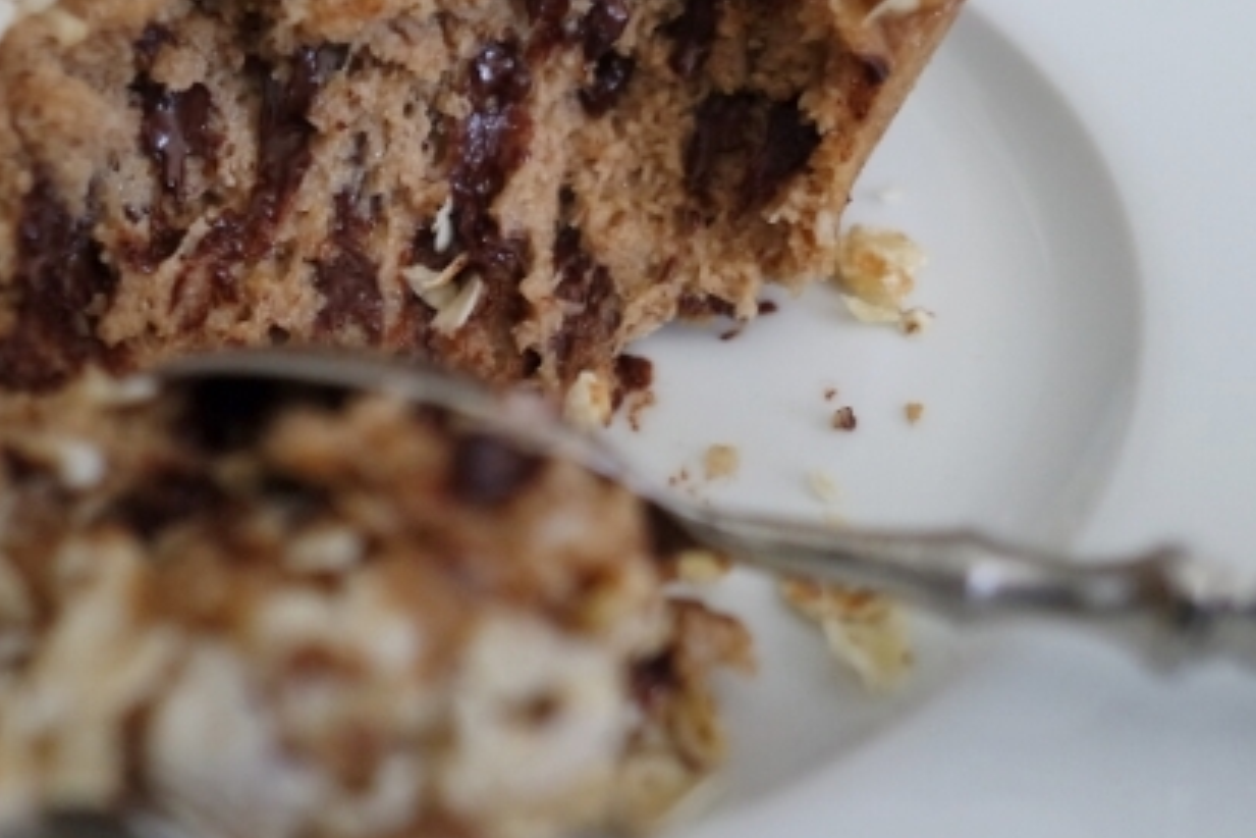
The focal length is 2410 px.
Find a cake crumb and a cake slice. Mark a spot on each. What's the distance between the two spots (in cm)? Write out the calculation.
Cake crumb: at (857, 628), depth ~ 16.3 cm
Cake slice: at (374, 10), depth ~ 17.5 cm
Difference across the image ~ 5.4 cm
Depth difference = 17.5 - 16.3 = 1.2 cm
Straight-line distance = sqrt(difference across the image**2 + depth difference**2) = sqrt(5.4**2 + 1.2**2) = 5.5 cm
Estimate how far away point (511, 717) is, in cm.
13.7
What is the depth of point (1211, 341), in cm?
17.8
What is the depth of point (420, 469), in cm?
14.2
